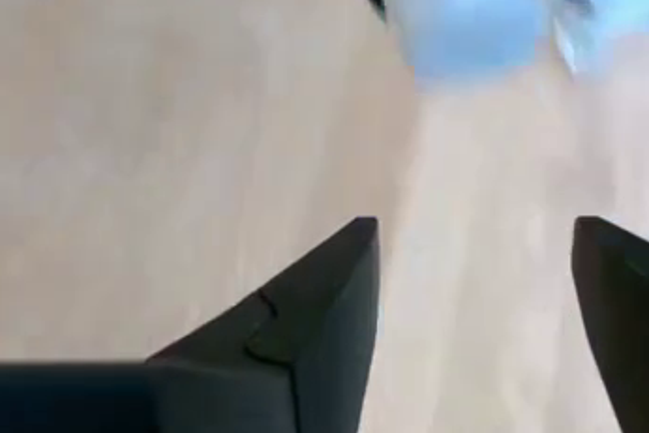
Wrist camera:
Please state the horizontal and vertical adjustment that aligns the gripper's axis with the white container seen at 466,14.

0.2 cm left / 3.9 cm up

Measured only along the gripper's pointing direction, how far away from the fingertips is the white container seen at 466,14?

0.7 cm

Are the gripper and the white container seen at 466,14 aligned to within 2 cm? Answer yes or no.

No

